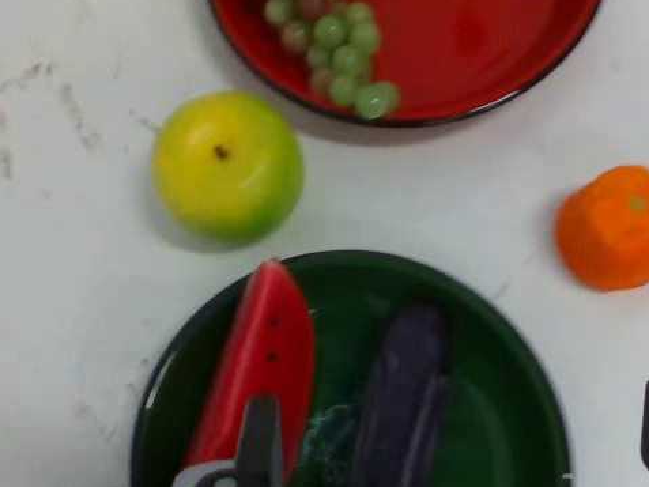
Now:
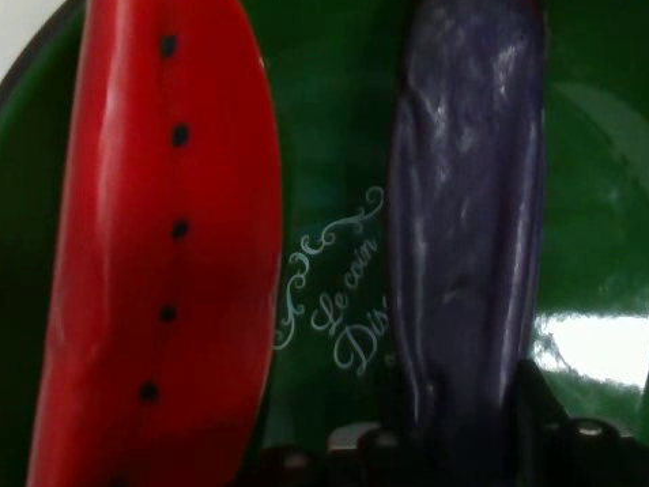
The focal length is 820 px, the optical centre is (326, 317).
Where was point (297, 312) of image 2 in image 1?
[309, 448]
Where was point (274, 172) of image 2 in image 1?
[309, 376]
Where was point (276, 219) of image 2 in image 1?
[306, 399]
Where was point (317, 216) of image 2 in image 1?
[327, 401]
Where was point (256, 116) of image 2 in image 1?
[305, 350]
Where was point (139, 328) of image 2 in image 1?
[240, 434]
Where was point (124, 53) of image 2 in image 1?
[258, 322]
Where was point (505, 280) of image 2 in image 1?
[405, 442]
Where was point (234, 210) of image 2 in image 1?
[288, 391]
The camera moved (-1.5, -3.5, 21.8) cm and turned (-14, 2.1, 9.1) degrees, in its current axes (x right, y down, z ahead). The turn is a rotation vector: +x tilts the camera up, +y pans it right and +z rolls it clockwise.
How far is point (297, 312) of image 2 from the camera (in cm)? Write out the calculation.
Same point in image 1: (309, 448)
Lens distortion: small
Without the rotation = (309, 448) rotated by (14, -2.1, -9.1) degrees = (284, 251)
Parallax in y = 251 - 312 = -61 px
Pixels from centre = 251 - 317 = -66 px
Depth = (focal length * move down - pixels from centre * move ahead) / parallax = (820 * (-3.5) - (-66) * 21.8) / (-61) = (-2870 - (-1438.8)) / (-61) = -1431.2 / (-61) = 23.5 cm
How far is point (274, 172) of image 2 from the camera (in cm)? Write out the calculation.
Same point in image 1: (309, 376)
Lens distortion: small
Without the rotation = (309, 376) rotated by (14, -2.1, -9.1) degrees = (272, 179)
Parallax in y = 179 - 172 = 7 px, too small to triangulate
Depth by eye ~ 20.8 cm
